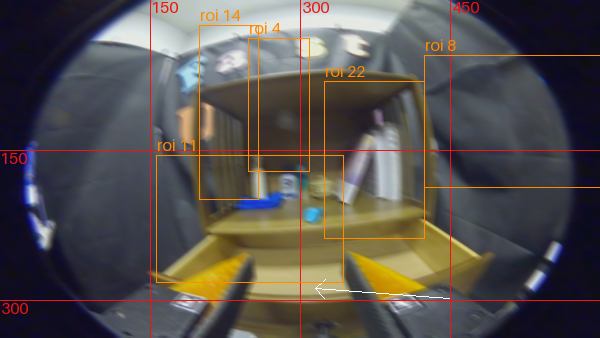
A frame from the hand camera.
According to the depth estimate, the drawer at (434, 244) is twenty-seven centimetres from the camera.
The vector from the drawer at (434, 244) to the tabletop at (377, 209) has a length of nineteen centimetres.
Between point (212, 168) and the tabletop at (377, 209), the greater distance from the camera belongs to point (212, 168).
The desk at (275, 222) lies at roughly forty-one centimetres from the camera.
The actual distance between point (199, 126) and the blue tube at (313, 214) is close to thirty-five centimetres.
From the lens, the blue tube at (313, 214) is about thirty-eight centimetres away.
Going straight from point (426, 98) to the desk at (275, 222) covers one hundred twelve centimetres.
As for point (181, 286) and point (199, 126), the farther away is point (199, 126).
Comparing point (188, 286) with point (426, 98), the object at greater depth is point (426, 98).
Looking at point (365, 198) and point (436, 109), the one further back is point (436, 109).
